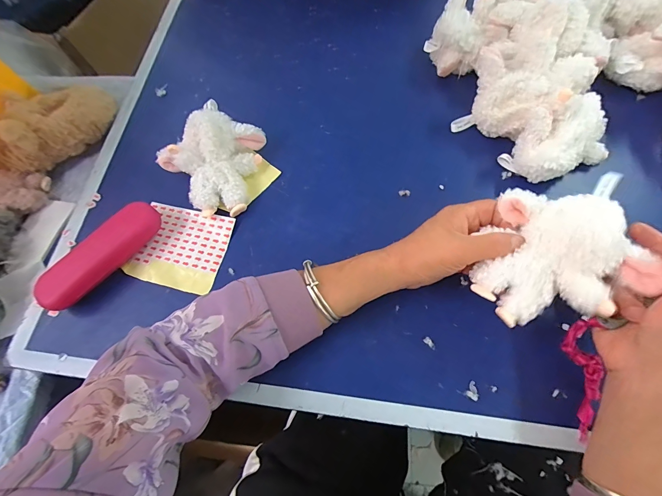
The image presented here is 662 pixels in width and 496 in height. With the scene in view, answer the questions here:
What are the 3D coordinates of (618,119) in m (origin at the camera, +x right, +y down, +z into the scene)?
(0.389, -0.174, 0.439)

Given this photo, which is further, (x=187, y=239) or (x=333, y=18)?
(x=333, y=18)

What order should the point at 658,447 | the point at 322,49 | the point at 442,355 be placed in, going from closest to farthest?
the point at 658,447, the point at 442,355, the point at 322,49

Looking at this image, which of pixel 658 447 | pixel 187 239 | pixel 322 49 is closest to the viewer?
pixel 658 447

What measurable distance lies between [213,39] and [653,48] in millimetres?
617

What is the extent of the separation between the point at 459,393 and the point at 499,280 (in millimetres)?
123

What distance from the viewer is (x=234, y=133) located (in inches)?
16.04

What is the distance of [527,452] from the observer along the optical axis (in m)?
0.358

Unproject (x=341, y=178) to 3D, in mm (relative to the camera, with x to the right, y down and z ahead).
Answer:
(14, -91, 423)

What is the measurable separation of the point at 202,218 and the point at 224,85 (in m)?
0.216

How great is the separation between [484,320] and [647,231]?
16.2 cm

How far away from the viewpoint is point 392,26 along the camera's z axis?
0.518 metres

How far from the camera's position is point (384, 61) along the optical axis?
496 millimetres

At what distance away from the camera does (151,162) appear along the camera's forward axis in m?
0.415

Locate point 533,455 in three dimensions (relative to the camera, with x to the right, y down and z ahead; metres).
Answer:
(0.220, 0.226, 0.353)

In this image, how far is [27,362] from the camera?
1.165 ft

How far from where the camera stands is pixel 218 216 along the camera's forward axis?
1.336 feet

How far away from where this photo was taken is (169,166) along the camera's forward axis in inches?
16.47

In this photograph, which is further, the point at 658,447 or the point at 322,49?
the point at 322,49

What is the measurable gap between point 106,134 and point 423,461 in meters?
0.893

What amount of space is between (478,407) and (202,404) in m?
0.255

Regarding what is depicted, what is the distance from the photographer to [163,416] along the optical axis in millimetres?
244

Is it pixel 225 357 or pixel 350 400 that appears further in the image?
pixel 350 400
